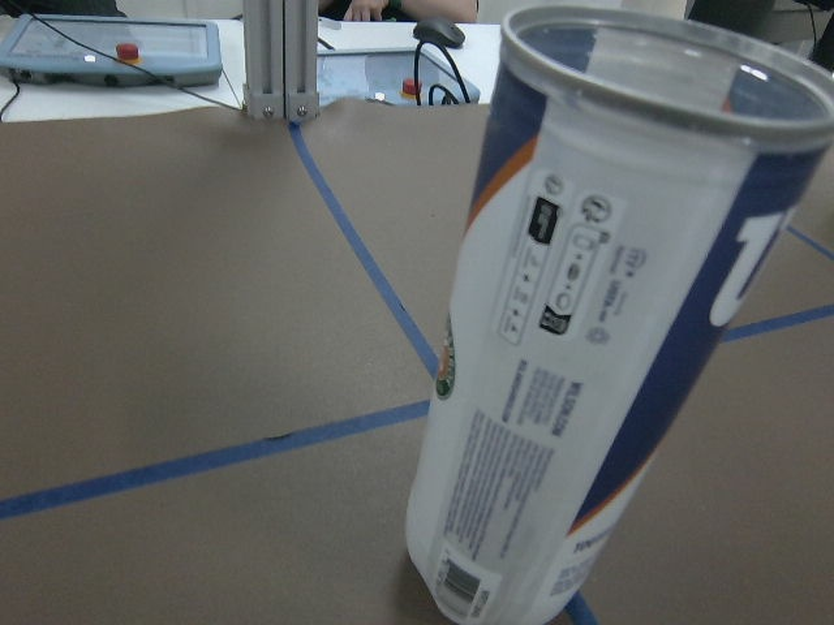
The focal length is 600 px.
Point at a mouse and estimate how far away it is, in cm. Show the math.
Position in the image: (438, 31)
Edge pixels: (415, 25), (464, 37)
Apparent size = sqrt((464 - 415)^2 + (37 - 25)^2) = 50 px
Real size: about 9.9 cm
Distance from the camera = focal length * real size / apparent size = 600 * 9.9 / 50 = 118.8 cm
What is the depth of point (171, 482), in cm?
27.4
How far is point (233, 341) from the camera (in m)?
0.350
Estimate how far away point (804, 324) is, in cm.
43.4
